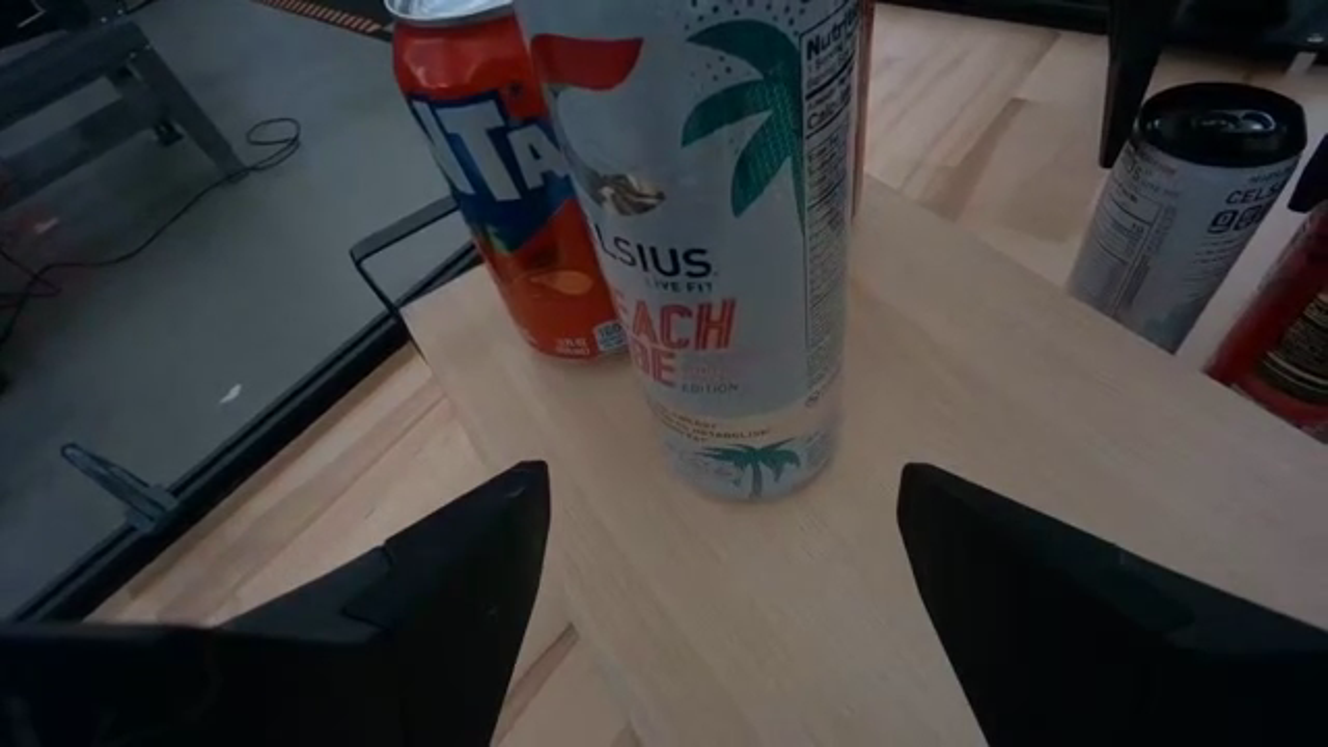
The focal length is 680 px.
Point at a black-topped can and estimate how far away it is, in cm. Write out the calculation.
Location: (1206, 164)
Endpoints: (1118, 160), (1250, 238)
Apparent size = √((1250 − 1118)² + (238 − 160)²) = 153 px
Real size ≈ 5.8 cm
Distance = focal length × real size / apparent size = 680 × 5.8 / 153 = 25.8 cm
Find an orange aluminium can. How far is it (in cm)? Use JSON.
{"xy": [467, 84], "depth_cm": 16.0}
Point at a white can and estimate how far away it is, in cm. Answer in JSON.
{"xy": [698, 90], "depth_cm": 9.7}
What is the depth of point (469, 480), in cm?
39.6
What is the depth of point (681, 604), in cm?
18.4
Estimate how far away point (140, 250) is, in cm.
216.2
